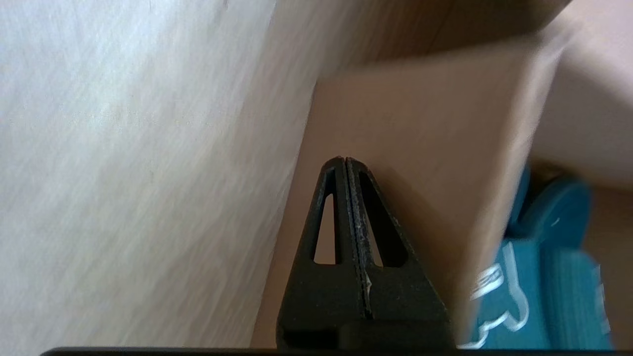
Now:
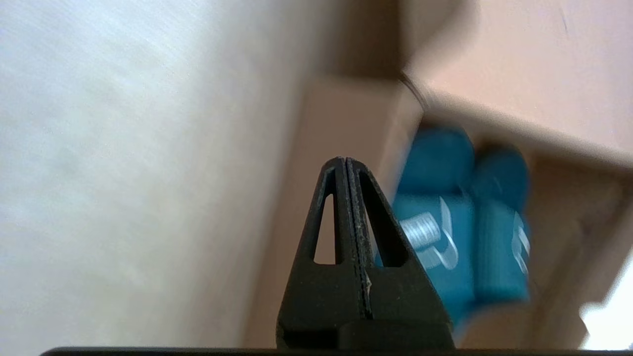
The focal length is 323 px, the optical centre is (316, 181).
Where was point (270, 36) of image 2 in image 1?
[255, 231]
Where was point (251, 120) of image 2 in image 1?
[227, 321]
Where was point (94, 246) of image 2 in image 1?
out of view
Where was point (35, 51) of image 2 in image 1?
out of view
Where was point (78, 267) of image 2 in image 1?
out of view
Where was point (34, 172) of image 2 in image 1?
out of view
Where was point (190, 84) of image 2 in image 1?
[152, 296]
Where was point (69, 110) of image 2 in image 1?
out of view
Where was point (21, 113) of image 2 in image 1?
out of view
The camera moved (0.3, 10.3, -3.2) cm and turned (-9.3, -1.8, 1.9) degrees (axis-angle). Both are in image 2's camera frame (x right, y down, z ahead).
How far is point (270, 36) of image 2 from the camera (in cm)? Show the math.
Match in image 1: (255, 231)
Lens distortion: small
With the camera's turn undone = (255, 231) rotated by (9.3, 1.8, -1.9) degrees = (267, 180)
Shift in y = 180 − 36 = 144 px
Pixels from centre = 180 − 181 = -1 px
Depth = (focal length × move down − pixels from centre × move ahead) / shift = (323 × 10.3 − (-1) × (-3.2)) / 144 = (3326.9 − 3.2) / 144 = 3323.7 / 144 = 23.1 cm
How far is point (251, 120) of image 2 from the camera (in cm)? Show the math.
Match in image 1: (227, 321)
Lens distortion: small
With the camera's turn undone = (227, 321) rotated by (9.3, 1.8, -1.9) degrees = (246, 264)
Shift in y = 264 − 120 = 144 px
Pixels from centre = 264 − 181 = 83 px
Depth = (focal length × move down − pixels from centre × move ahead) / shift = (323 × 10.3 − 83 × (-3.2)) / 144 = (3326.9 − (-265.6)) / 144 = 3592.5 / 144 = 24.9 cm
